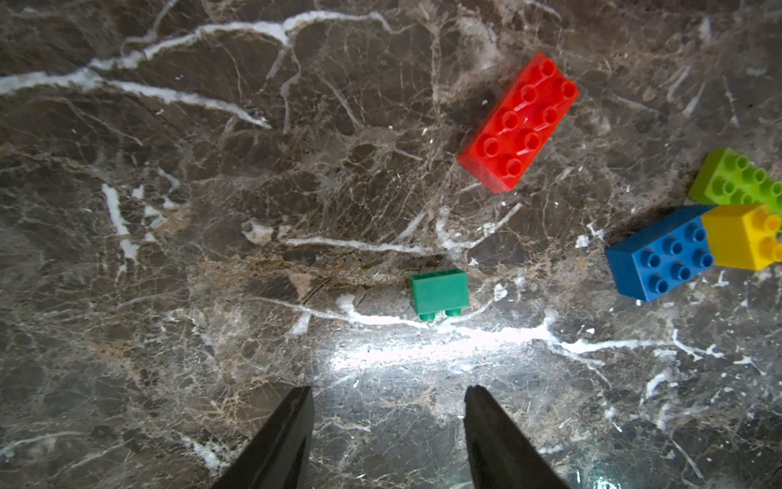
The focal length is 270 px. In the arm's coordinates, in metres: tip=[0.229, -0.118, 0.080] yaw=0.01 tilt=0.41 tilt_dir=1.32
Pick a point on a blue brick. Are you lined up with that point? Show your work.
Blue brick: at (664, 255)
Where the gripper would land: (374, 324)
Error right in the image ≈ 0.173 m
Error up in the image ≈ 0.039 m
Image right, in the arm's axes = (cos(yaw), sin(yaw)) = (cos(0.01), sin(0.01)) = (1.000, 0.010)
Image up, in the arm's axes = (-sin(yaw), cos(yaw)) = (-0.010, 1.000)
Move = error right × image right + error up × image up = 0.173 × (1.000, 0.010) + 0.039 × (-0.010, 1.000) = (0.173, 0.041) m
Goal = tip + move = (0.229, -0.118) + (0.173, 0.041) = (0.402, -0.077) m
Distance to move = √(0.173² + 0.041²) = 0.178 m
Lined up (within 0.02 m)? 0.178 ≥ 0.02, so no
